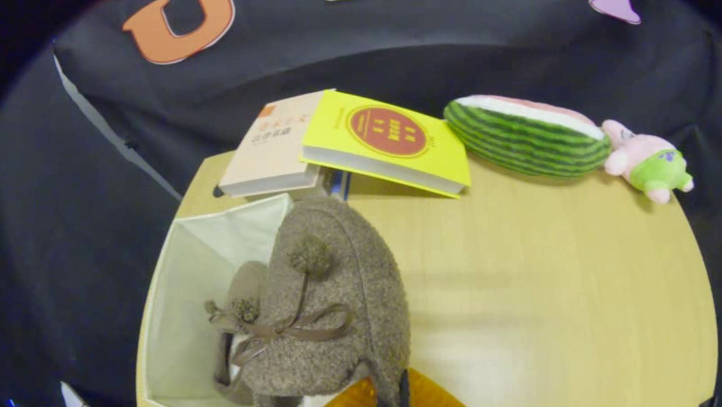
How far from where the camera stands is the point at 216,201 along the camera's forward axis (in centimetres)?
64.4

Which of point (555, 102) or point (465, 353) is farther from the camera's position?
point (555, 102)

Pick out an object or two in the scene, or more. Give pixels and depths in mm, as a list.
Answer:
- yellow book [387, 142]: 437 mm
- brown fuzzy shoe [333, 306]: 124 mm
- watermelon-slice plush [526, 136]: 380 mm
- wooden table [562, 306]: 293 mm
- pale book [269, 148]: 472 mm
- open storage box [188, 288]: 348 mm

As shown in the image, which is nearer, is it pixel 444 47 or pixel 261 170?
pixel 261 170

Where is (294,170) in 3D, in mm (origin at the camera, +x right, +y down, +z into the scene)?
(-97, -58, 416)

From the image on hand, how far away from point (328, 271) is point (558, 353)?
1.077 ft

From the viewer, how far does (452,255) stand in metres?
0.394

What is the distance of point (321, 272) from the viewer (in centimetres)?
13.5

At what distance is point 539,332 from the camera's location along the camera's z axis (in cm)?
27.8

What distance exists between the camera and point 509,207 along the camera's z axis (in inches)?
16.98

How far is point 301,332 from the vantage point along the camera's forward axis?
4.59 inches

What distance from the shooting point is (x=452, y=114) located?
48.1 centimetres

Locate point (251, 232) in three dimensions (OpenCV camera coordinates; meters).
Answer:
(-0.145, 0.038, 0.364)

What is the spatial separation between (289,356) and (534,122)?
1.464ft

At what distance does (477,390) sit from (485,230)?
10.41 inches

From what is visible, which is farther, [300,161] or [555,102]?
[555,102]

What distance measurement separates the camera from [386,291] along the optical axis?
13.5 centimetres

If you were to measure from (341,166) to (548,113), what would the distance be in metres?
0.338
